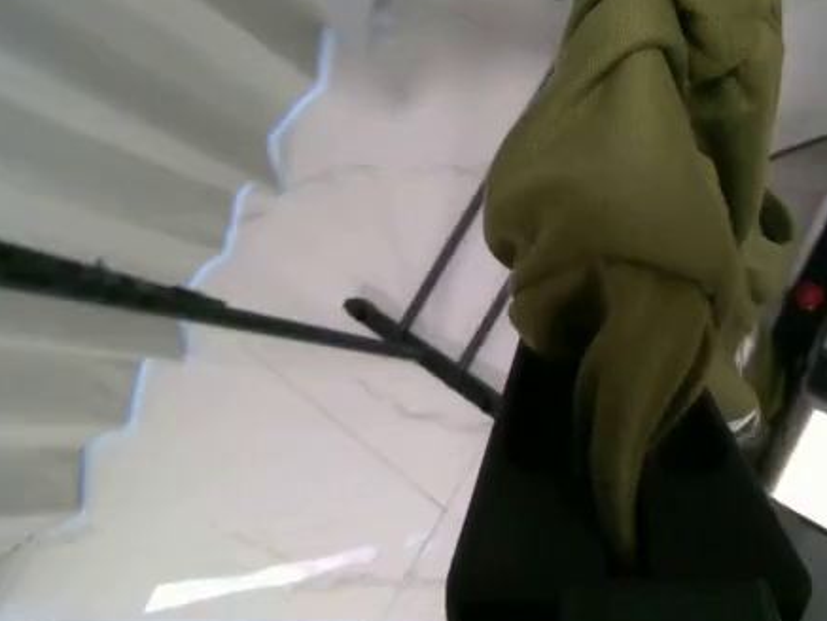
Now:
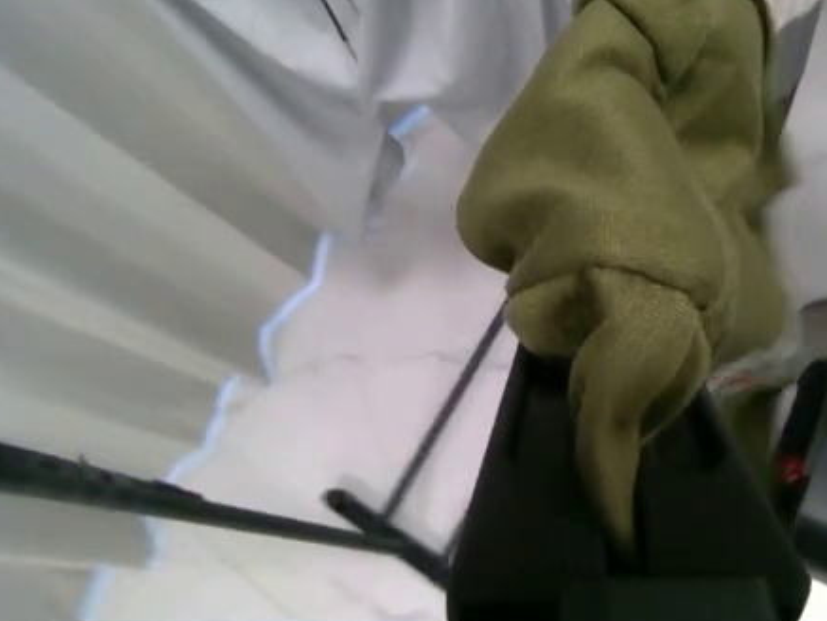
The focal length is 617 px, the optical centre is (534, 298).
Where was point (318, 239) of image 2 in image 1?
[322, 36]
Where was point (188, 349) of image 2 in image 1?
[198, 155]
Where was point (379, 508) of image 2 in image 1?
[399, 317]
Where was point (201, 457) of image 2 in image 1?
[221, 262]
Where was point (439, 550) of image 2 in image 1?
[456, 357]
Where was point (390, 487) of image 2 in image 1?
[410, 298]
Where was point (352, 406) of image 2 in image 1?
[368, 218]
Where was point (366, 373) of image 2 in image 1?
[381, 185]
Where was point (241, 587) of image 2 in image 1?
[273, 383]
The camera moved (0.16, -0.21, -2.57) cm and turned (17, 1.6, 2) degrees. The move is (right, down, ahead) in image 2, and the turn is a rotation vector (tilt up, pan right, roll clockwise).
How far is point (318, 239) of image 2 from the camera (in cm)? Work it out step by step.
Same point in image 1: (322, 36)
Lens distortion: small
Corrected for the turn = (322, 36) rotated by (-17, -1.6, -2) degrees = (313, 239)
Shift in x = 313 - 318 = -5 px, too small to triangulate
Depth ≈ 141.7 cm
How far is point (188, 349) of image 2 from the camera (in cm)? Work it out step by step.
Same point in image 1: (198, 155)
Lens distortion: small
Corrected for the turn = (198, 155) rotated by (-17, -1.6, -2) degrees = (181, 352)
Shift in x = 181 - 188 = -7 px, too small to triangulate
Depth ≈ 118.7 cm
